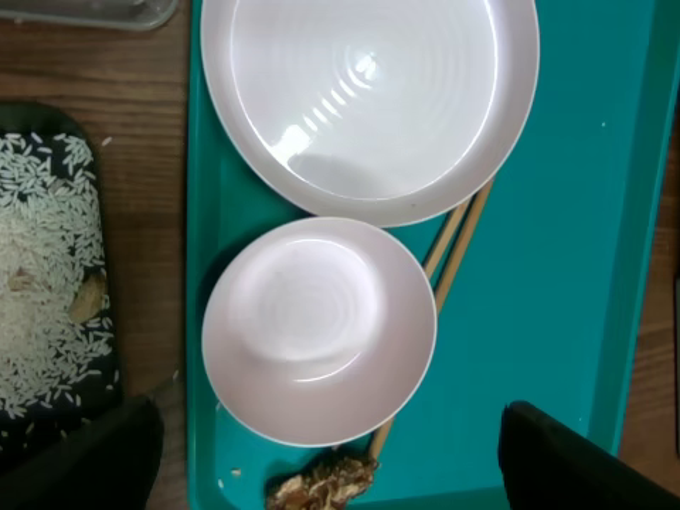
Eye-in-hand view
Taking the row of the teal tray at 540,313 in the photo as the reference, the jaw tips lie below it.
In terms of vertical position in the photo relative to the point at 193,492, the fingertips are further up.
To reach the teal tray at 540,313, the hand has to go right.
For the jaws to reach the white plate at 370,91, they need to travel 0.8 inches to the right, 1.6 inches up and 7.9 inches forward.
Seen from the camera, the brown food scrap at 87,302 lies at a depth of 9.5 inches.
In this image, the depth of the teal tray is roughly 12.4 inches.
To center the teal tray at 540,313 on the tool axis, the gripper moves 5.6 inches to the right and 4.0 inches down.
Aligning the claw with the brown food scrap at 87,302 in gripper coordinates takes 5.1 inches to the left and 2.2 inches down.
